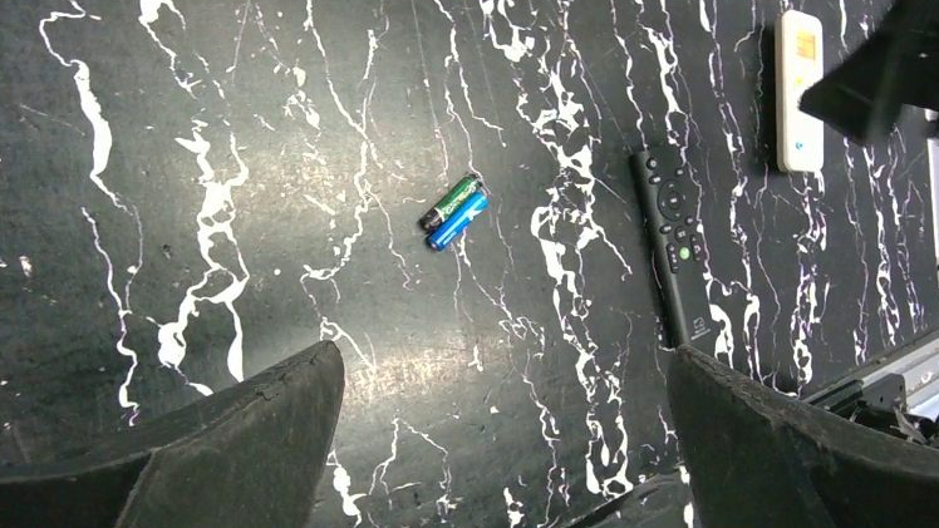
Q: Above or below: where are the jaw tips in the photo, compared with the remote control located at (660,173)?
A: below
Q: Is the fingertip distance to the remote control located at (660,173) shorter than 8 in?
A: no
